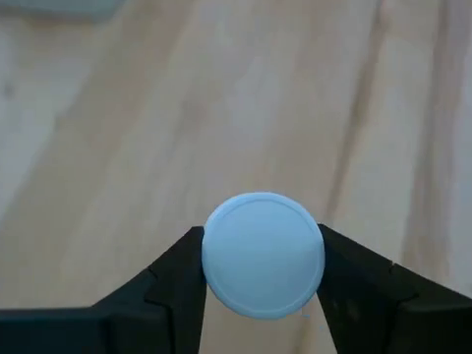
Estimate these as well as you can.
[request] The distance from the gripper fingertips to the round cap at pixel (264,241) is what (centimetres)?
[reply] About 1.9 centimetres straight-line.
